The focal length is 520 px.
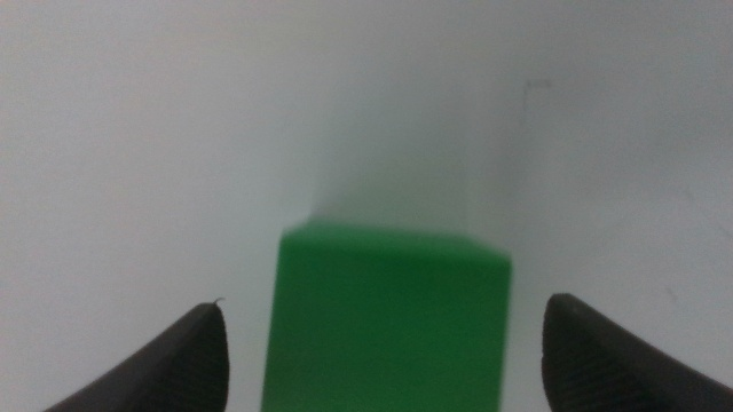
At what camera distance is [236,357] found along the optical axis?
0.172m

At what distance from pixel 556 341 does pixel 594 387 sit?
0.017 meters

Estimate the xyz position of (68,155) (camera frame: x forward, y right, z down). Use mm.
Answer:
(169, -96, -17)

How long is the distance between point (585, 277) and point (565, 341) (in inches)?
2.94

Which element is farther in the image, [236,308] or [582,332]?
[236,308]

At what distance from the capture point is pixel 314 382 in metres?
0.167

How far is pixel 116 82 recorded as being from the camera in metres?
0.169

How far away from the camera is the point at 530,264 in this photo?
174mm

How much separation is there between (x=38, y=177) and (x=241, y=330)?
8.2 centimetres

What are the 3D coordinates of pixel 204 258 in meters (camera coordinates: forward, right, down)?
(0.172, -0.054, 0.017)

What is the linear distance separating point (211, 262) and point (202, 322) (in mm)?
70

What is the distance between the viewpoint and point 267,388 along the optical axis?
0.169 metres

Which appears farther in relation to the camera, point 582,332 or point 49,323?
point 49,323

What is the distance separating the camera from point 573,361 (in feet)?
0.341

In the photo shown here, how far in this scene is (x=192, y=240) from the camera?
0.171 m

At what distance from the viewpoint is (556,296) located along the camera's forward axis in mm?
118

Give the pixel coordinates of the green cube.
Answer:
(387, 321)
